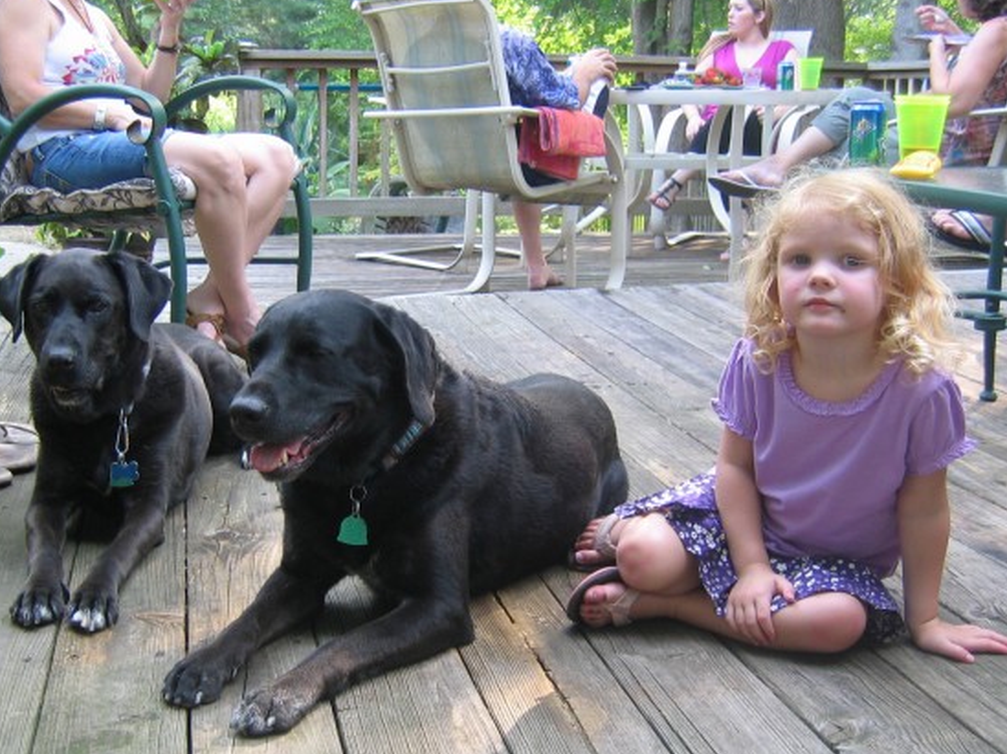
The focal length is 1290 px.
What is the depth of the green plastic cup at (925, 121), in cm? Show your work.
Edges: (922, 93), (922, 151)
Physical size ≈ 17.3 cm
Size in pixels = 151 - 93 = 58 px
Depth = focal length · physical size / size in pixels = 1290 · 17.3 / 58 = 384.8 cm
